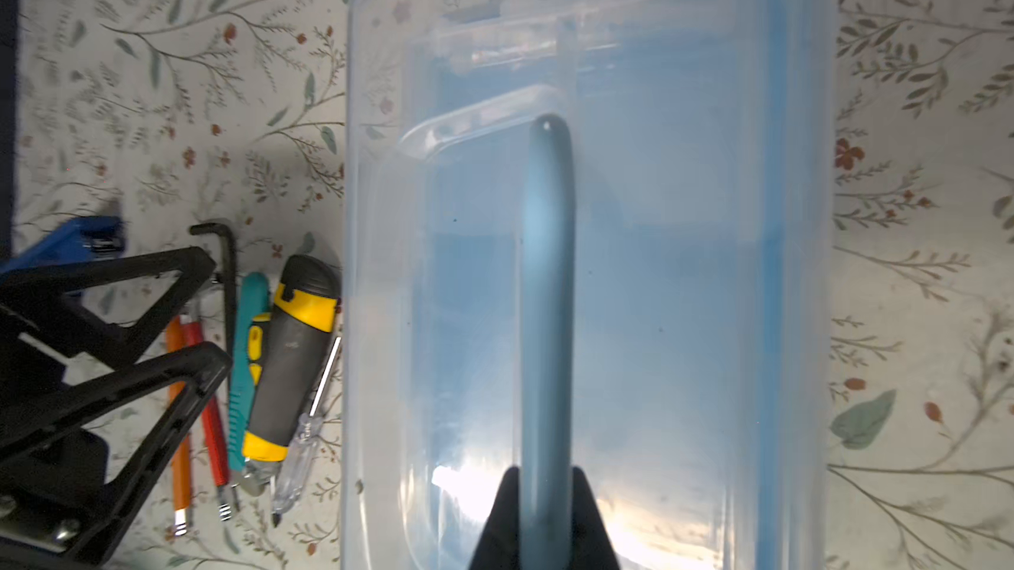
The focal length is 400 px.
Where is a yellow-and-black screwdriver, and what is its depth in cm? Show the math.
Position in the image: (288, 335)
Opposite edges: (244, 454), (319, 260)
Size in the image = sqrt((319 - 244)**2 + (454 - 260)**2) = 208 px
Physical size ~ 14.5 cm
Depth = focal length * physical size / size in the image = 400 * 14.5 / 208 = 27.9 cm
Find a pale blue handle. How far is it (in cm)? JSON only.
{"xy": [540, 512], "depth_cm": 6.9}
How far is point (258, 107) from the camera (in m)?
0.317
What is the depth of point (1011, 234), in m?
0.171
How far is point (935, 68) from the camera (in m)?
0.179
